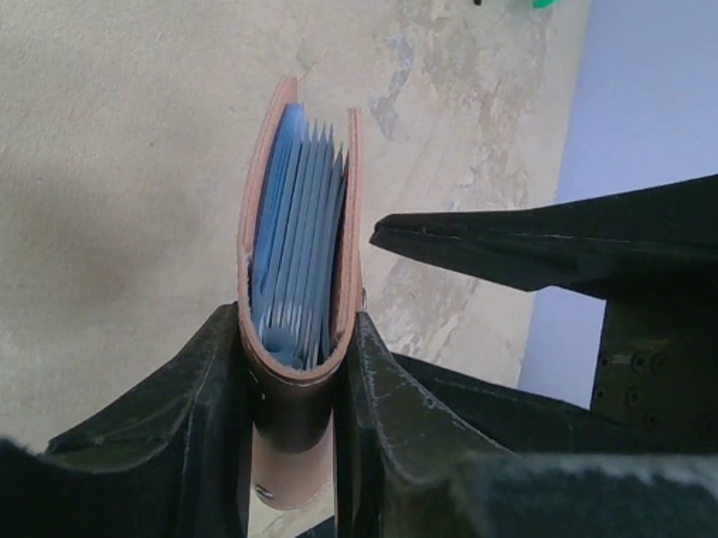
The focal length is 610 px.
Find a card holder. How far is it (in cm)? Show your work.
Pixel: (298, 220)
Edge pixels: (238, 293), (361, 293)
Apparent size = 361 - 238 = 123 px
True size: about 2.3 cm
Distance from the camera = focal length * true size / apparent size = 610 * 2.3 / 123 = 11.4 cm
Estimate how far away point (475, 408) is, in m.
0.139
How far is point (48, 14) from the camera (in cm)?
18.5
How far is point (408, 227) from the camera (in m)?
0.163
